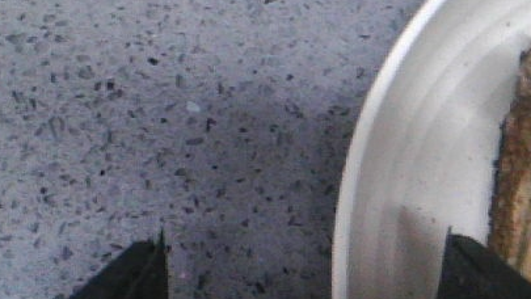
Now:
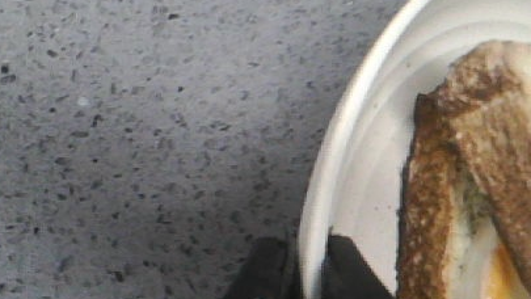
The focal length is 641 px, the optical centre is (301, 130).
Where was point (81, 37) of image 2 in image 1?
[180, 39]
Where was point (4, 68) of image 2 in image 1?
[109, 85]
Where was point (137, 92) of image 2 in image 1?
[245, 88]
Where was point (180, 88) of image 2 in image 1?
[289, 76]
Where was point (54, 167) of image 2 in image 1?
[174, 180]
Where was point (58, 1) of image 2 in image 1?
[150, 6]
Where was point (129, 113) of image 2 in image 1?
[240, 111]
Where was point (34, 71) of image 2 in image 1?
[139, 83]
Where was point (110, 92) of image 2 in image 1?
[218, 92]
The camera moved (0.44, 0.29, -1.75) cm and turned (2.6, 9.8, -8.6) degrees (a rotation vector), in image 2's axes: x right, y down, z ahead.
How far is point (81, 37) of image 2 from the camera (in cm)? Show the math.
Match in image 1: (180, 39)
Lens distortion: small
Corrected for the turn = (180, 39) rotated by (-2.6, -9.8, 8.6) degrees = (77, 39)
Shift in x = 77 - 81 = -4 px, too small to triangulate
Depth ≈ 17.2 cm
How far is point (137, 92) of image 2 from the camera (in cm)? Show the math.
Match in image 1: (245, 88)
Lens distortion: small
Corrected for the turn = (245, 88) rotated by (-2.6, -9.8, 8.6) degrees = (137, 100)
Shift in y = 100 - 92 = 8 px, too small to triangulate
Depth ≈ 17.4 cm
